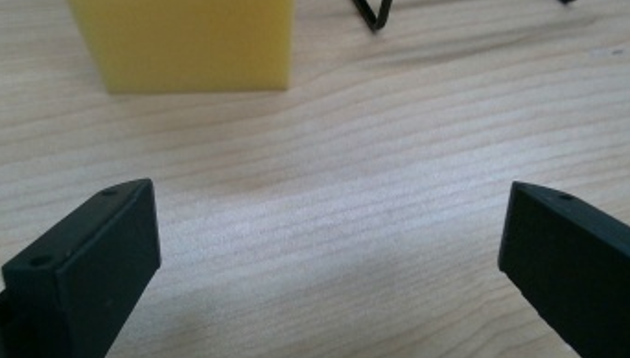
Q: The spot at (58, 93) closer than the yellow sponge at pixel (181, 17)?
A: No
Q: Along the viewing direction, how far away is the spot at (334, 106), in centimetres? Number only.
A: 15.6
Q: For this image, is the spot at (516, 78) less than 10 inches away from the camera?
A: Yes
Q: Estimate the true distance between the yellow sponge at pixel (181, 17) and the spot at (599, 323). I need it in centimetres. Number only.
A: 12.8
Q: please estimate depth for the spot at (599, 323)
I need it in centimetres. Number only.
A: 7.0
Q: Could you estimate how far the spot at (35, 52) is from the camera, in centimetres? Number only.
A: 15.2
